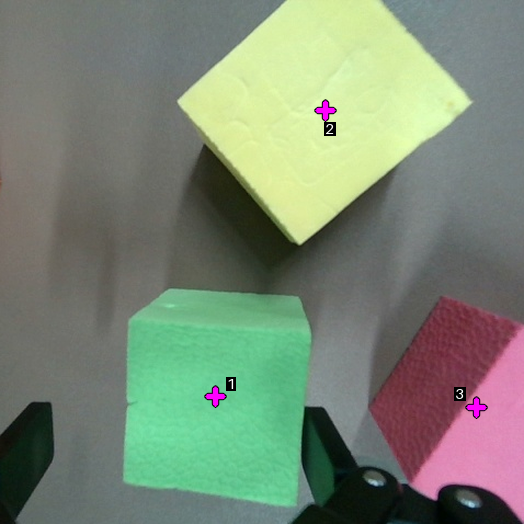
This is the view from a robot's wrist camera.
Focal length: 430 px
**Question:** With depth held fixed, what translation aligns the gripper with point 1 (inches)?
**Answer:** Shift it 0.5 inches right and 0.9 inches up.

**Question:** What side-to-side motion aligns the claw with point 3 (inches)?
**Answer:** 3.6 inches right, more or less.

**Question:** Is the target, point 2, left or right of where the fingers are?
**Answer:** Right, judging by the image.

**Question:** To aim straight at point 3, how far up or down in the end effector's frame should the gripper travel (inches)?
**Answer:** Target offset 0.9 inches up.

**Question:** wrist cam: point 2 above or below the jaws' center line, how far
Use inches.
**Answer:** Nudge it 4.4 inches up.

